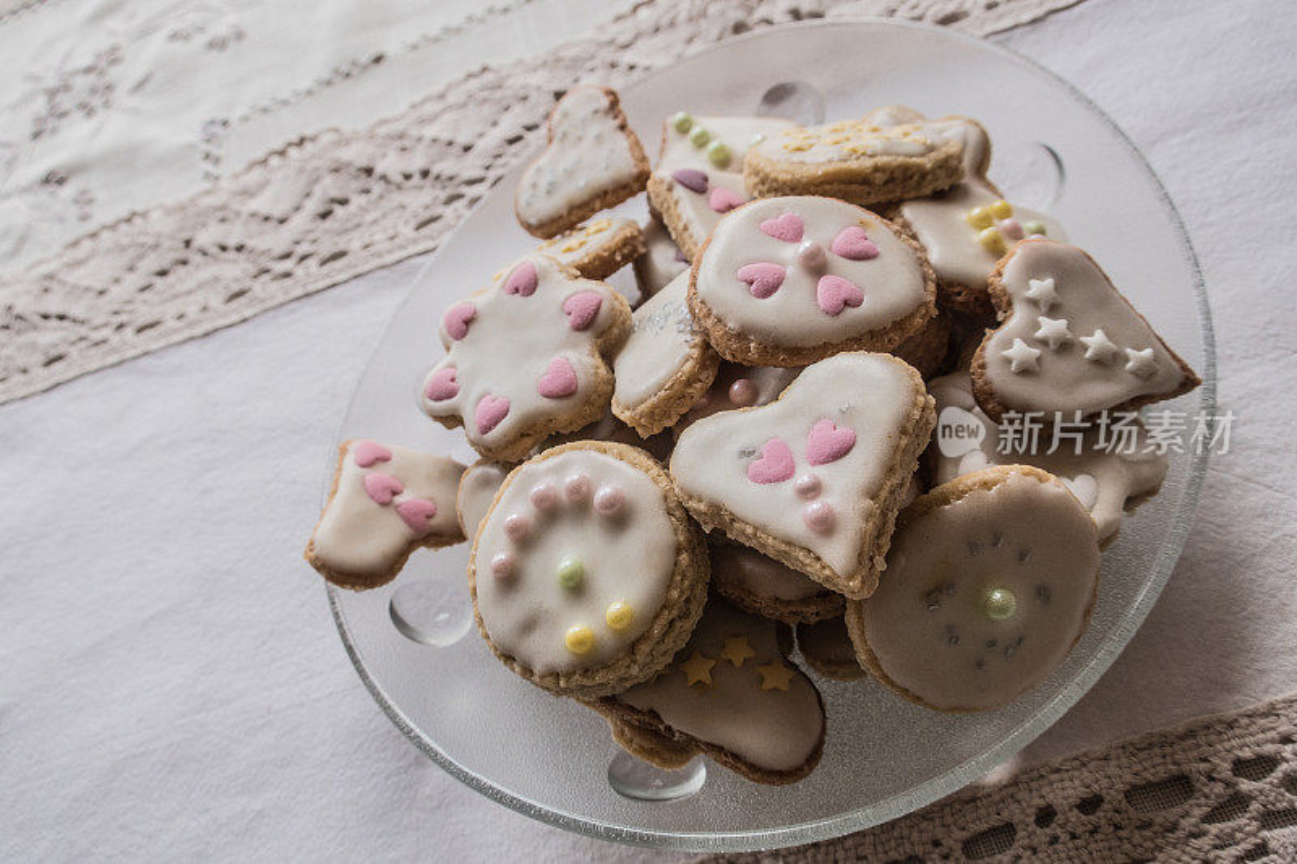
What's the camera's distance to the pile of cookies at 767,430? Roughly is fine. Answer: About 43 centimetres.
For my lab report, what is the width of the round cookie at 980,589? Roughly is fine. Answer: About 7 centimetres.
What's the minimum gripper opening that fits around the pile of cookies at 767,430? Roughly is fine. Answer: About 25 centimetres.
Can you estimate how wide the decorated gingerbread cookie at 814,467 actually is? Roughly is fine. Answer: About 7 centimetres.
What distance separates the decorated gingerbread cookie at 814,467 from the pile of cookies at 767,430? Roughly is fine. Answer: About 2 centimetres.
